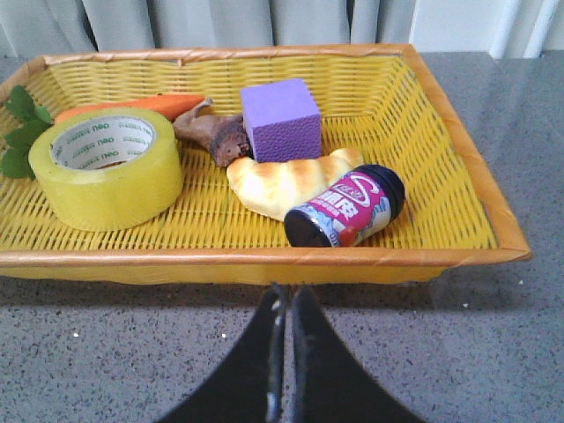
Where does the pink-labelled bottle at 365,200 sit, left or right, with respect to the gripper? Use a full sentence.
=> The lateral correction needed for the pink-labelled bottle at 365,200 is to the right.
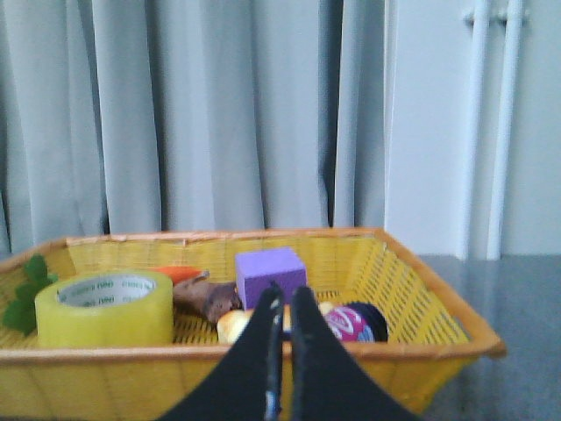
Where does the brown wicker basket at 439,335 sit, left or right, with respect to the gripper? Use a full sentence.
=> The lateral correction needed for the brown wicker basket at 439,335 is to the right.
